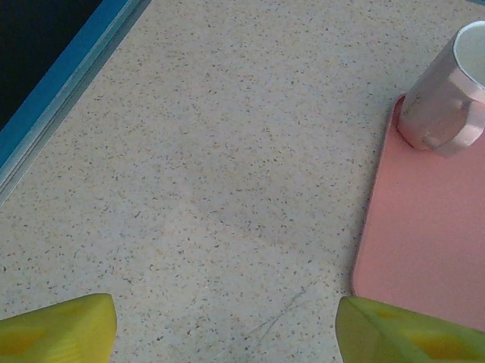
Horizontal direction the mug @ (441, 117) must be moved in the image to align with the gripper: left.
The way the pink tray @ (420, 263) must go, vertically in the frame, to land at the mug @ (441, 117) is up.
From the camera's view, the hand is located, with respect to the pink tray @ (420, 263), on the left.
